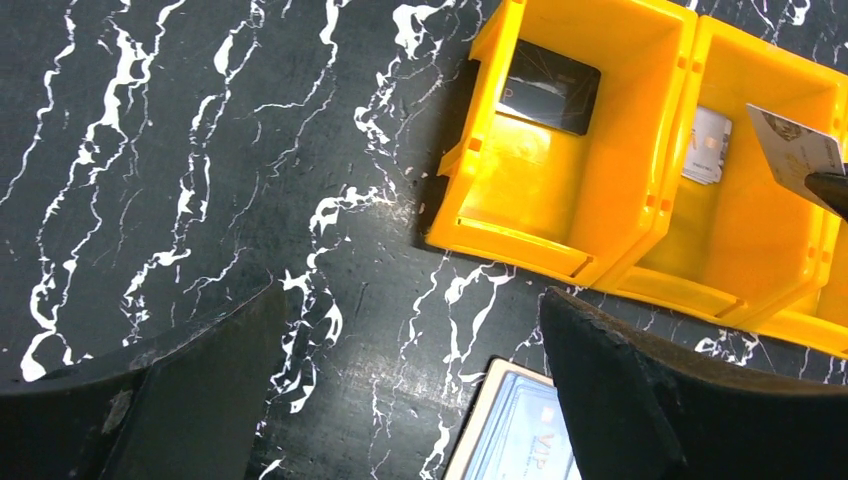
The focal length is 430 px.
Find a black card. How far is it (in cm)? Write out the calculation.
Location: (549, 95)
Endpoints: (541, 123), (561, 55)
Size in the image = √((561 - 541)² + (123 - 55)²) = 71 px
Physical size ≈ 5.5 cm
Depth = focal length × physical size / size in the image = 430 × 5.5 / 71 = 33.3 cm
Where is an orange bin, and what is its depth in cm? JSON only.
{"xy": [549, 209], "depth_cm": 32.4}
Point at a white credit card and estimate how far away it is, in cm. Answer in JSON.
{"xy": [802, 152], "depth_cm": 23.2}
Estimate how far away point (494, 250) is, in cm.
28.2
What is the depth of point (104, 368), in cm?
7.8
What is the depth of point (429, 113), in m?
0.312
